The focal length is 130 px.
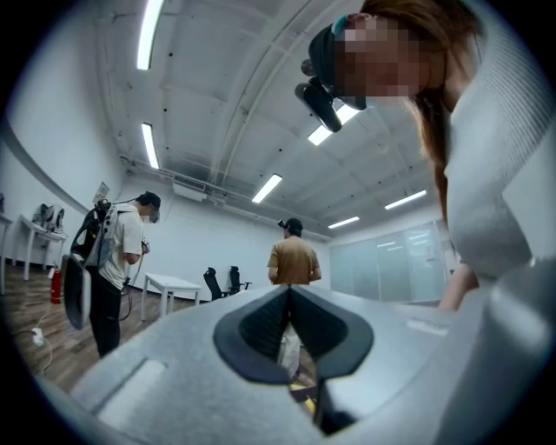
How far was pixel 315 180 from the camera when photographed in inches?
132.57

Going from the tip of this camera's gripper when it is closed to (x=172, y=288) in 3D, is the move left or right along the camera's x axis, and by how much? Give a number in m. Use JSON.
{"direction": "left", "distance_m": 1.178}

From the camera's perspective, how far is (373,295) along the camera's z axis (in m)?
3.223

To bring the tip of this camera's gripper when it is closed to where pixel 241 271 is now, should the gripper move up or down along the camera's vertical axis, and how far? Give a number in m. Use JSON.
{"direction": "down", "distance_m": 1.296}

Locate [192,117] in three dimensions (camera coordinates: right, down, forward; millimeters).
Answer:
(-1518, -1770, 1641)

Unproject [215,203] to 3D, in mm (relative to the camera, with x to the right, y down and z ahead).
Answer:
(-1687, -433, 3130)

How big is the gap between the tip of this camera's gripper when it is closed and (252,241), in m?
3.694

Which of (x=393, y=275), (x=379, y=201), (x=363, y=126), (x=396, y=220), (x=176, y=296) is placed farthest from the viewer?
(x=379, y=201)

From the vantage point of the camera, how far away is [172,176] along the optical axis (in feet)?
8.098

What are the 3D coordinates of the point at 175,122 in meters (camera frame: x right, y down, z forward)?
(-1.903, -1.777, 1.626)

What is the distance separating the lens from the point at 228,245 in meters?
3.286

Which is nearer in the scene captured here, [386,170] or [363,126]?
[363,126]

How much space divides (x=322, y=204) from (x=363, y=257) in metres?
2.312

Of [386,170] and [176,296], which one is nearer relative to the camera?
[176,296]

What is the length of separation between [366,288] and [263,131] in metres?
5.048

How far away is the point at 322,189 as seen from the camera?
367.8 cm

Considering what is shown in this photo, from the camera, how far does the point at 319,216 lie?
16.806 ft

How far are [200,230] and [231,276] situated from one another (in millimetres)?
1399

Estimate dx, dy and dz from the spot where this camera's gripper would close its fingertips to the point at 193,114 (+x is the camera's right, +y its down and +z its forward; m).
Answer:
(-1.479, -1.845, 1.476)

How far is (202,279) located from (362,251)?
15.912ft

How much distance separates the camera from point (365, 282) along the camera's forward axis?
3563mm

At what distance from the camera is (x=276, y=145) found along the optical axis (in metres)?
2.427

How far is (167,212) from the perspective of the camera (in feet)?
8.762

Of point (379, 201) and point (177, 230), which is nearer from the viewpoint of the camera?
point (177, 230)

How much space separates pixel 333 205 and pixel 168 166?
16.977ft

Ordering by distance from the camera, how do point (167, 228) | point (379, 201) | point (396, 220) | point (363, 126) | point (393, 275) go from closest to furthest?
point (363, 126) → point (167, 228) → point (393, 275) → point (396, 220) → point (379, 201)

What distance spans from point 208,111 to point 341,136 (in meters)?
2.418
